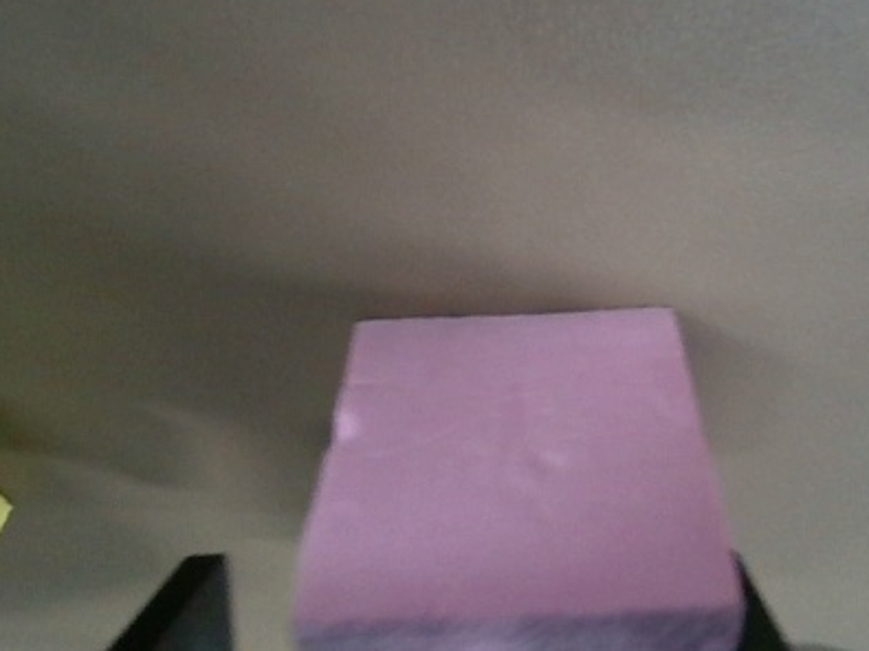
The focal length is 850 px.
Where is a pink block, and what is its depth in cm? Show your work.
Position in the image: (518, 590)
Edge pixels: (302, 545), (727, 545)
Size in pixels = 727 - 302 = 425 px
Physical size: about 5.8 cm
Depth = focal length * physical size / size in pixels = 850 * 5.8 / 425 = 11.6 cm
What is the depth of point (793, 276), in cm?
15.2
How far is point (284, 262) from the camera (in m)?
0.149
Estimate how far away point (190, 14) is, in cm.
12.2
